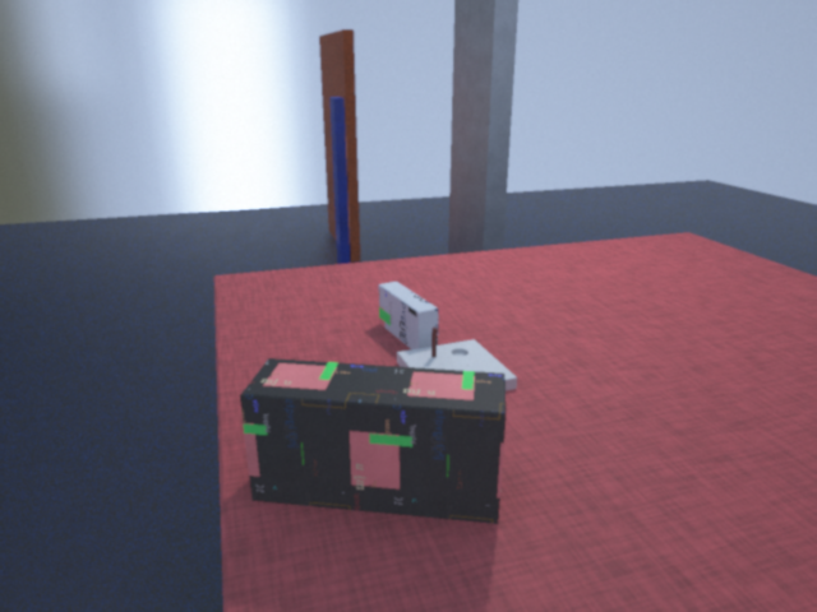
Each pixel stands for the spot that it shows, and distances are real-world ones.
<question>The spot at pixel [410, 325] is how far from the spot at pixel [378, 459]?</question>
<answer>About 20 centimeters.</answer>
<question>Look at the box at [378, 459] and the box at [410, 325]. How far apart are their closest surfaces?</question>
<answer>About 15 centimeters.</answer>
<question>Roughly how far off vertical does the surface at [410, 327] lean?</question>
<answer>About 0 degrees.</answer>
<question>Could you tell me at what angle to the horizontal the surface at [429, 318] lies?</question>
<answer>About 89 degrees.</answer>
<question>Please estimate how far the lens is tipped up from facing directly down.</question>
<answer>About 68 degrees.</answer>
